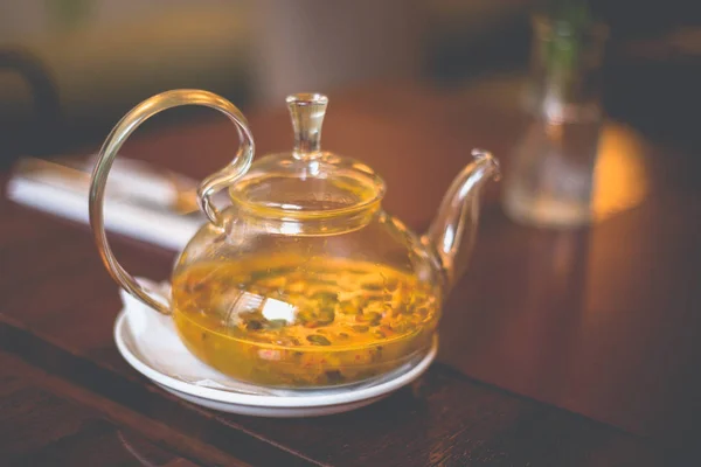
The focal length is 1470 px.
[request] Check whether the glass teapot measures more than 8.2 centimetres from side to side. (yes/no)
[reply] yes
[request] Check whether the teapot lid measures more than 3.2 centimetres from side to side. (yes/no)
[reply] yes
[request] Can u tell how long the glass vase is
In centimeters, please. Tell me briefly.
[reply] Roughly 14.7 centimetres at its longest.
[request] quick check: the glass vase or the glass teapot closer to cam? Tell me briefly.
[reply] The glass teapot is the nearer one.
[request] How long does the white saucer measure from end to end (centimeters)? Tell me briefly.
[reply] around 13.8 centimetres
